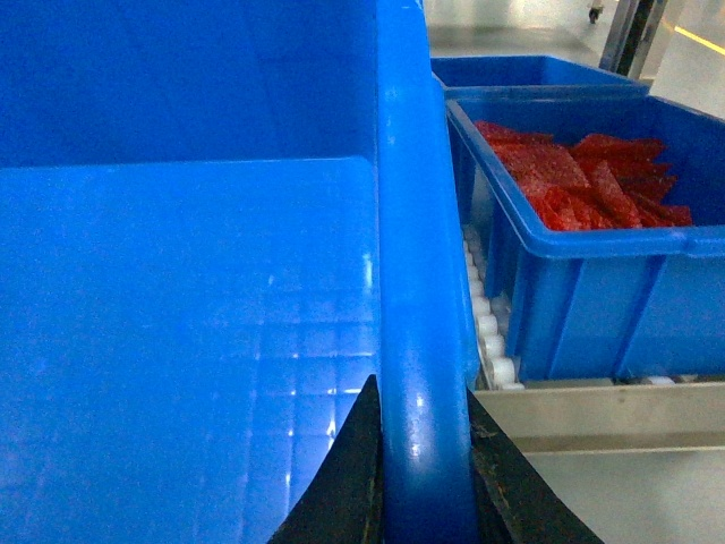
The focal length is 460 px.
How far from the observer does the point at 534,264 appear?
38.4cm

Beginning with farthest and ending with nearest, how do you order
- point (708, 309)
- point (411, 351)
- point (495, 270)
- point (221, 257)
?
point (495, 270) > point (708, 309) > point (221, 257) > point (411, 351)

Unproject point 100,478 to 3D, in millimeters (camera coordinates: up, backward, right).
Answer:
(-97, -223, -133)

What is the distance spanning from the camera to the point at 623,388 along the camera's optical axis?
41.6 centimetres

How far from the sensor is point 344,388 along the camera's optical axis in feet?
0.798

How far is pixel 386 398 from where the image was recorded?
0.083 metres

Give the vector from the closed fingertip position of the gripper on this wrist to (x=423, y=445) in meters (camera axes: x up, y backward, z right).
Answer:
(-0.005, 0.025, 0.000)

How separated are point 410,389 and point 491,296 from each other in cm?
49.5

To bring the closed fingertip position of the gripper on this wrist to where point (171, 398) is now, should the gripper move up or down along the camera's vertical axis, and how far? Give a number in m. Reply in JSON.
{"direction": "down", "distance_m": 0.040}

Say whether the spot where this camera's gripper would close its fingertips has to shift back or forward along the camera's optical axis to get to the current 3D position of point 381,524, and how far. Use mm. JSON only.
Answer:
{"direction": "back", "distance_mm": 30}

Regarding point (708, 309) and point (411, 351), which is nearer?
point (411, 351)

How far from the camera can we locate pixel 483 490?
0.075 meters

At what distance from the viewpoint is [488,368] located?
1.562 ft

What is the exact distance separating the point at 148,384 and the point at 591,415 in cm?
36.7

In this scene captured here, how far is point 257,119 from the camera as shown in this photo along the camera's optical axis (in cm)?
28.9

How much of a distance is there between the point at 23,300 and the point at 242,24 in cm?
20.9

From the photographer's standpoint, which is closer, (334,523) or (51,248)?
(334,523)

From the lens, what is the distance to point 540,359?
44.7 centimetres

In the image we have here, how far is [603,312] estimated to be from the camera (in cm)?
40.0

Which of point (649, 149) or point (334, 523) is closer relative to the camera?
point (334, 523)

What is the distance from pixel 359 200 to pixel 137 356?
164mm

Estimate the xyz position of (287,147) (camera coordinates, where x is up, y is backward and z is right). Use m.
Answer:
(0.091, -0.310, -0.056)

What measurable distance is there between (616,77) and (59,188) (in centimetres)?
93.0

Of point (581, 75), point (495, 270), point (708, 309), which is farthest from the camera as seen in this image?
point (581, 75)

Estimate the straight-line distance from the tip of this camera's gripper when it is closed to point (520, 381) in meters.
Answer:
0.399

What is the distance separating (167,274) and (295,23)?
0.531 feet

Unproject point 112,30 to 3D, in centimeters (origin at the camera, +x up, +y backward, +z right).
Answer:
(12.6, -22.8, -12.9)
